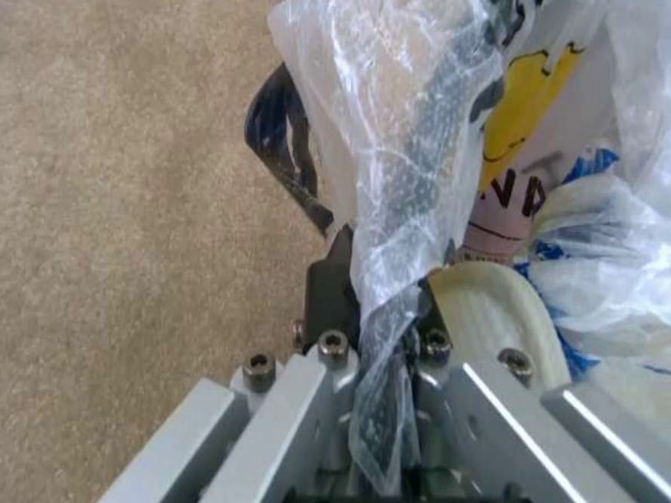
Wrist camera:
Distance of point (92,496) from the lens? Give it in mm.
Roughly 289 millimeters
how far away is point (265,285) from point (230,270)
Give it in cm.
Roughly 4.0 centimeters
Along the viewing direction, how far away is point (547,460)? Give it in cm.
Roughly 6.5 centimeters
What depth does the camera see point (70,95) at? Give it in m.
Roughly 0.449 meters
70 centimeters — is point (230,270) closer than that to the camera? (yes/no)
Yes
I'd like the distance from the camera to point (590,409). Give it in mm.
Roughly 76 millimeters
